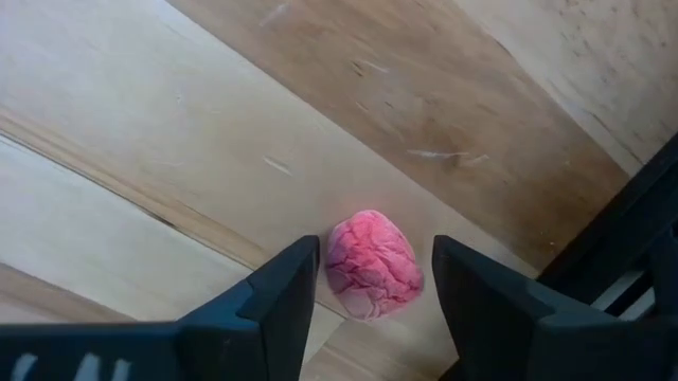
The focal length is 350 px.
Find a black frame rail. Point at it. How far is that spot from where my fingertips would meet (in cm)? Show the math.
Where the fingertips would meet: at (378, 250), depth ~ 10.9 cm
Black frame rail: at (626, 243), depth ~ 10.9 cm
Ahead = object depth - fingertip depth = 10.9 - 10.9 = 0.0 cm
Right of the fingertips ~ 7.9 cm
Down from the fingertips ~ -0.2 cm
Distance = sqrt(ahead**2 + right**2 + down**2) = sqrt(0.0**2 + 7.9**2 + (-0.2)**2) = 7.9 cm
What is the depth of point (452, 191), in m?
0.11
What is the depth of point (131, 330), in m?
0.04
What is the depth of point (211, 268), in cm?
10.8
